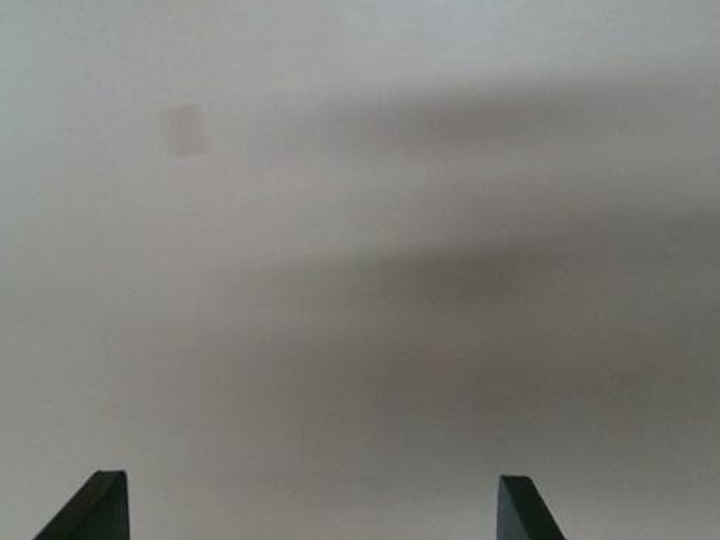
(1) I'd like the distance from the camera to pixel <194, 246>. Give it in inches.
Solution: About 16.0 in.
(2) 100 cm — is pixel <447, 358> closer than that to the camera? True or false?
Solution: true
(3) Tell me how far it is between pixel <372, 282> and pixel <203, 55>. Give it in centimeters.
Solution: It comes to 16.9 cm.
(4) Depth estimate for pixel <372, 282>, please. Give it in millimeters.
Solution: About 394 mm.
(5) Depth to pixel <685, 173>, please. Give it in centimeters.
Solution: 34.1 cm.
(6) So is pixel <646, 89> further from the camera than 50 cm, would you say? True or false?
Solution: false
